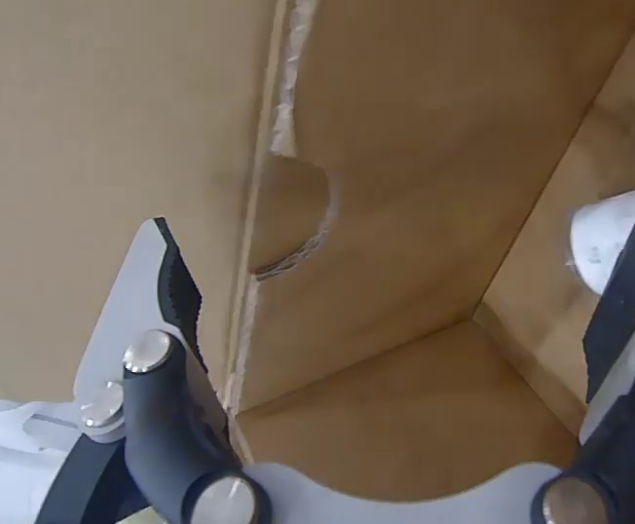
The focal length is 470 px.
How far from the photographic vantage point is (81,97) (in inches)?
6.04

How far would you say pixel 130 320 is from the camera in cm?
10.7

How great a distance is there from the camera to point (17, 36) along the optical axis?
0.448ft

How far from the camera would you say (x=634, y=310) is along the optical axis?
8.2cm

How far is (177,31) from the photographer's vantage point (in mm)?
143

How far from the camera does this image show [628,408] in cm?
6.7

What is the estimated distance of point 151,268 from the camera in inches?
4.59

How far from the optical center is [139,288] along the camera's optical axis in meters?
0.113

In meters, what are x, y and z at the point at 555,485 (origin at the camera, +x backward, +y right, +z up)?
(-0.061, 0.030, -0.029)

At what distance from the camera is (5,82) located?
5.74 inches
